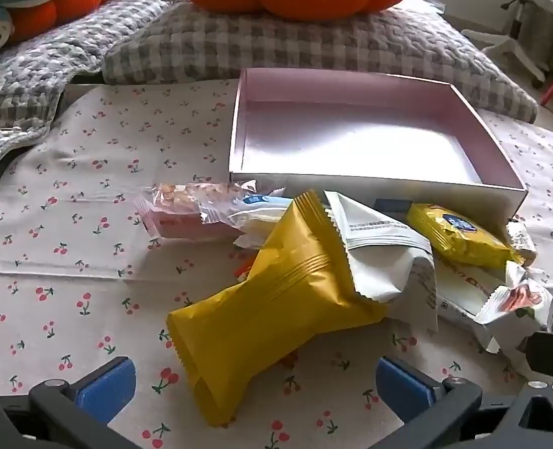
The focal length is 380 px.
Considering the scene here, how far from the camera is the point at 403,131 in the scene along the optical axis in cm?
39.4

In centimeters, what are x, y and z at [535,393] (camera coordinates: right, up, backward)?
(6.8, -4.0, -7.2)

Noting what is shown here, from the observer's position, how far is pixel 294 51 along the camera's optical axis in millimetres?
456

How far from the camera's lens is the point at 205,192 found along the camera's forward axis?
0.852ft

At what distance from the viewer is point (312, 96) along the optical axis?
42.1 centimetres

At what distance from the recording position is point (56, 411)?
0.220ft

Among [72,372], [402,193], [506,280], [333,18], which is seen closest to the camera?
[72,372]

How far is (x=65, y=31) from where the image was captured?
0.52 meters

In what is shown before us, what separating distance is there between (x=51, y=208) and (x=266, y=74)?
26.8 centimetres

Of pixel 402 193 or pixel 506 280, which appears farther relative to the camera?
pixel 402 193

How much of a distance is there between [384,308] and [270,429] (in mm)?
96

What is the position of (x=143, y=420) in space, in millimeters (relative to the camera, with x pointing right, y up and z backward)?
(-78, -114, -188)

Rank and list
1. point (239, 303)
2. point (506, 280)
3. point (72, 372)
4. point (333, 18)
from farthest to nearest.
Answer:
point (333, 18)
point (506, 280)
point (72, 372)
point (239, 303)

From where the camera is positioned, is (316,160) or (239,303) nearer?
(239,303)

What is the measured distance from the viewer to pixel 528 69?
1477 millimetres

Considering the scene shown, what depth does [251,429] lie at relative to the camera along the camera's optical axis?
0.619ft

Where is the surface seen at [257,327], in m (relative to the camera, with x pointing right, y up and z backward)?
(-0.009, -0.048, -0.170)

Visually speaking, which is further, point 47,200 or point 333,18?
point 333,18

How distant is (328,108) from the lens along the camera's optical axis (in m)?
0.42

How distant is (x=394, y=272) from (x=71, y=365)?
212mm

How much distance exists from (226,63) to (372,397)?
424 mm

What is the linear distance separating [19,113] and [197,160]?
0.26 metres

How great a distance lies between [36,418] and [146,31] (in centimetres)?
52.7
